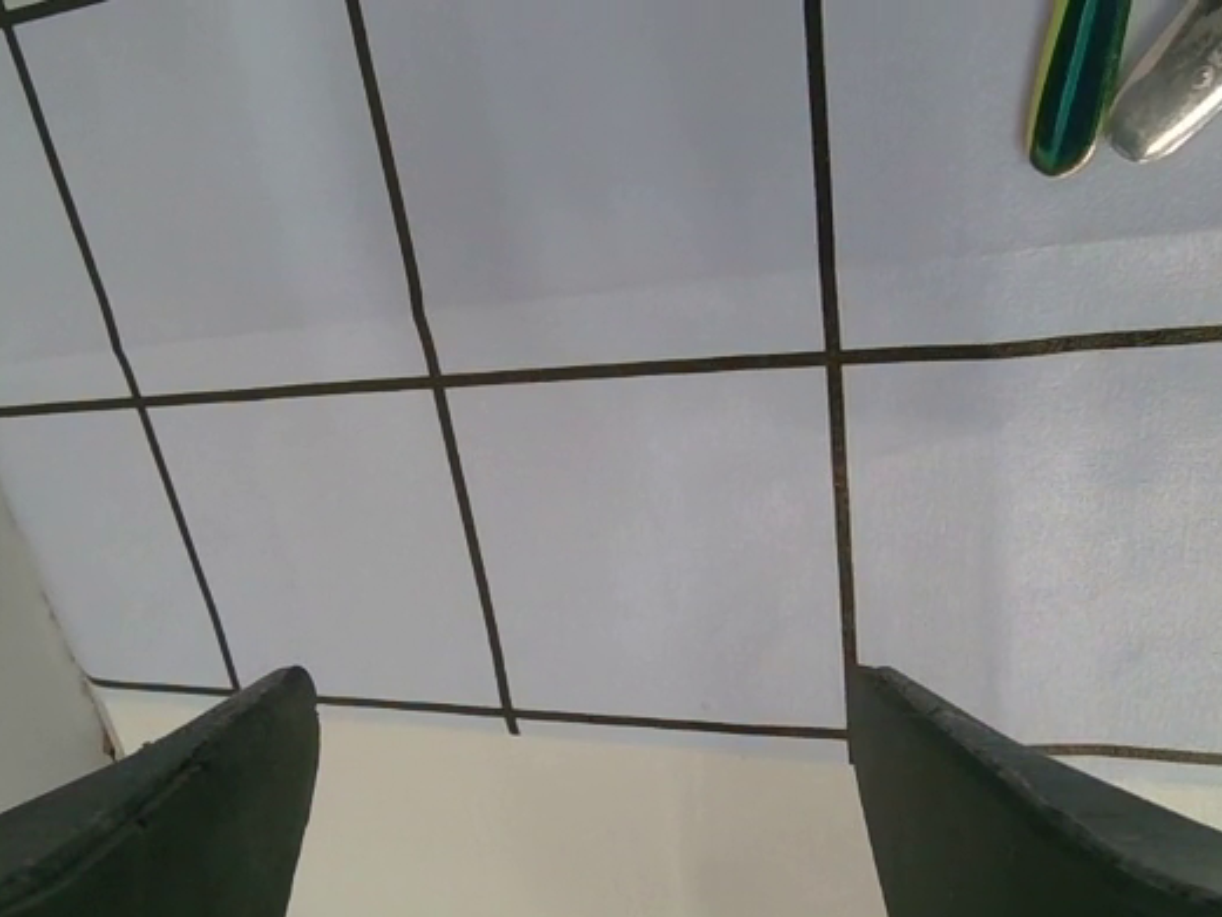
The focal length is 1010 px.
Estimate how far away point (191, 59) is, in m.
0.198
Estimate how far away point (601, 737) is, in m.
0.242
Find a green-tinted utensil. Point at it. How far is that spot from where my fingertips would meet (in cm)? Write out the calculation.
Where the fingertips would meet: pixel (582, 686), depth ≈ 14.9 cm
Green-tinted utensil: pixel (1075, 116), depth ≈ 15.2 cm
Forward = object depth - fingertip depth = 15.2 - 14.9 = 0.3 cm
Right of the fingertips ≈ 7.5 cm
Down from the fingertips ≈ -8.6 cm
Distance = √(forward² + right² + down²) = √(0.3² + 7.5² + (-8.6)²) = 11.4 cm
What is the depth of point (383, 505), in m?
0.232
